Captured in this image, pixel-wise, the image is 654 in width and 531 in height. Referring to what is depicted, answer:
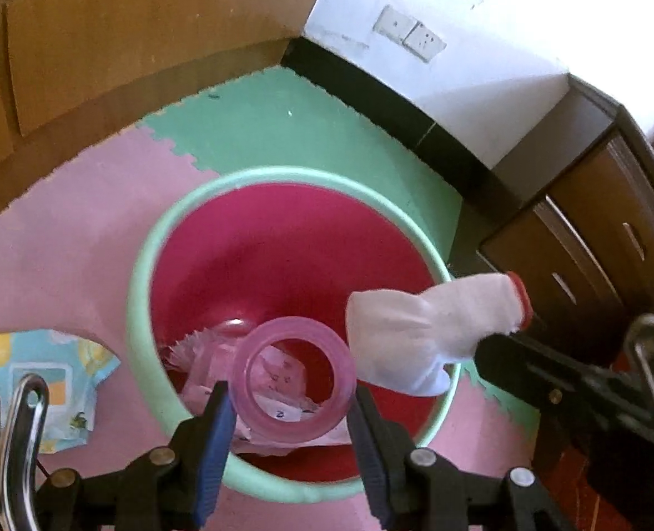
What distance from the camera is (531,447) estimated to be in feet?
1.911

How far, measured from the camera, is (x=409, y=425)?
23.2 cm

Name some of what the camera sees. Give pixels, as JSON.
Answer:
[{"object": "clear pink plastic cup", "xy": [293, 380]}]

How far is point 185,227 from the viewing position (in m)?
0.218

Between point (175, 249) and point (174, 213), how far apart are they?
0.032m

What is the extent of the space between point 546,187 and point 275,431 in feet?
1.982

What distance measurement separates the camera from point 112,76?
1.270 ft

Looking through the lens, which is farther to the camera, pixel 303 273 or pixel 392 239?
pixel 303 273

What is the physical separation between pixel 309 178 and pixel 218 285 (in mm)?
163

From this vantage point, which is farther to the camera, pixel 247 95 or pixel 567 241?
pixel 247 95

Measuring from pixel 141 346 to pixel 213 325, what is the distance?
25.8 centimetres

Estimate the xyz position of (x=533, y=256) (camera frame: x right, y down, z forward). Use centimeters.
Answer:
(41.0, -3.0, 58.7)

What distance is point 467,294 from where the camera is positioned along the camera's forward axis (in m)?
0.124

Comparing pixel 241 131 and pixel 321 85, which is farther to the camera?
pixel 321 85

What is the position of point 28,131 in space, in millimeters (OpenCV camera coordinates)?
(-390, -201, 301)

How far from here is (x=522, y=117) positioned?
0.728 meters

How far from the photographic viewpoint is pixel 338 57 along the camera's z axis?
84.6 centimetres

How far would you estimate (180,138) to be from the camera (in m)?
0.583
